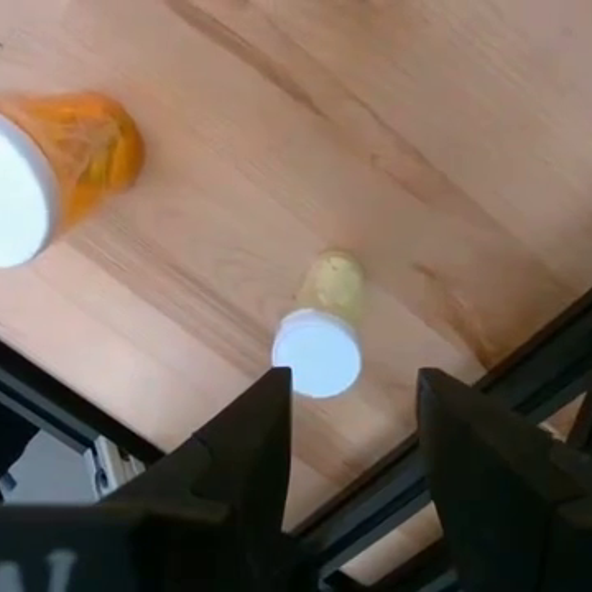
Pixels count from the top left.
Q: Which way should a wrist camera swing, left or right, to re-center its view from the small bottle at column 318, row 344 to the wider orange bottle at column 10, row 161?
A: Left.
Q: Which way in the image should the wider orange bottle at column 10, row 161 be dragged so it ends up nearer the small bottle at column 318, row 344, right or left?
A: Right.
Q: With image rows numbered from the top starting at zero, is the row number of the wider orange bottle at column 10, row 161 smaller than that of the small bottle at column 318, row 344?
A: Yes.
